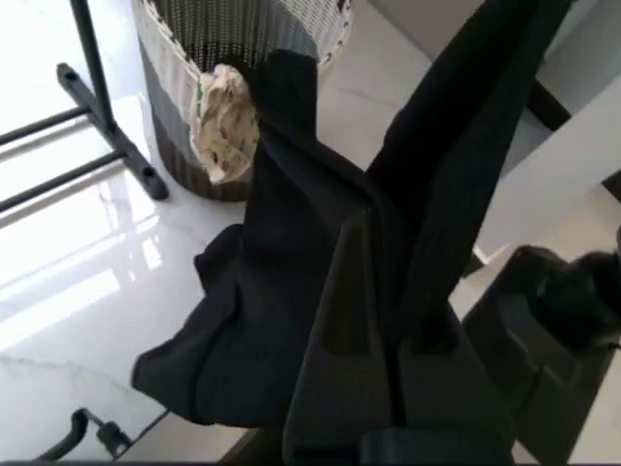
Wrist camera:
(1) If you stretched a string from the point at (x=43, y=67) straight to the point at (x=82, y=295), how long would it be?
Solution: about 585 millimeters
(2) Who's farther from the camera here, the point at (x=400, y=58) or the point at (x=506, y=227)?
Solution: the point at (x=400, y=58)
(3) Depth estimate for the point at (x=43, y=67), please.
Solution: about 1037 millimeters
